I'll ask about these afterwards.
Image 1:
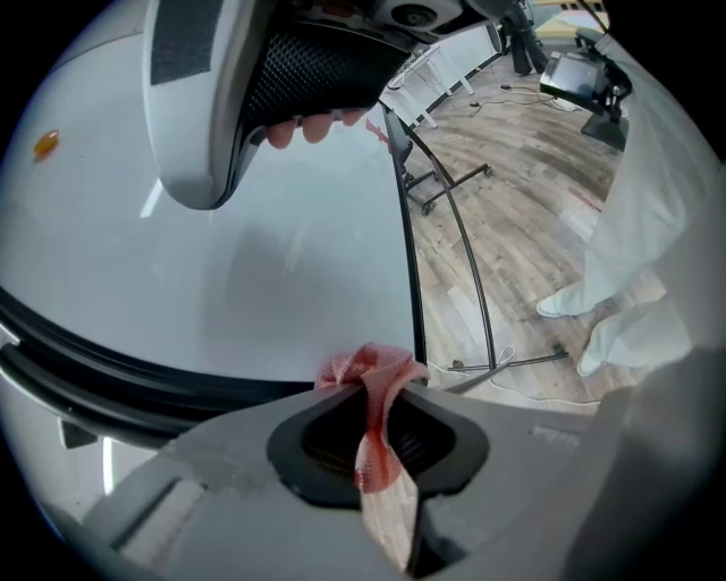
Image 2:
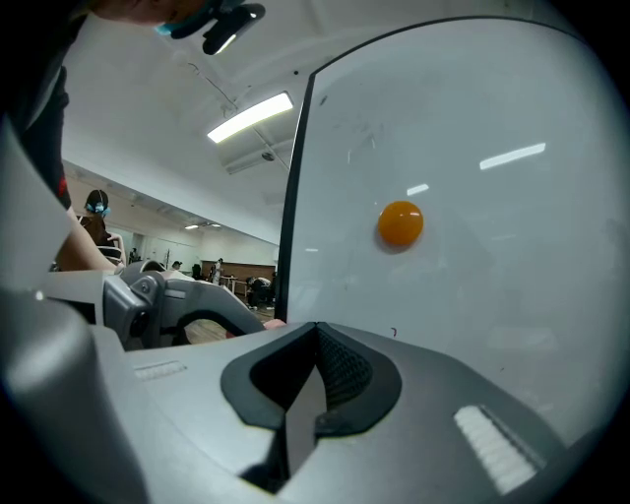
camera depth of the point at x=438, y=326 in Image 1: 102.9 cm.
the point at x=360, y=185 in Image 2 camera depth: 12.3 cm.
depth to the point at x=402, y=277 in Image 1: 21.6 cm.
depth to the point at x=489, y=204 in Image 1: 86.8 cm.
